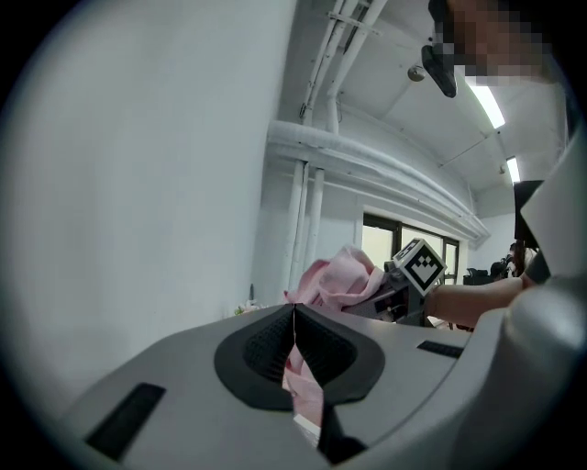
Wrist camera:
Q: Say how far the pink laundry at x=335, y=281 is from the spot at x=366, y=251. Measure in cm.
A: 197.3 cm
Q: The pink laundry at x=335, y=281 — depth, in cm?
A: 18.9 cm
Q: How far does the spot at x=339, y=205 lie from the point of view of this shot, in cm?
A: 151.0 cm
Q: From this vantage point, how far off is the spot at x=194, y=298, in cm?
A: 28.3 cm
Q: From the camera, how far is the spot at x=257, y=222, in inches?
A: 50.0 in
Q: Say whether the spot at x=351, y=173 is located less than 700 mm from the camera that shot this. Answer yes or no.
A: no
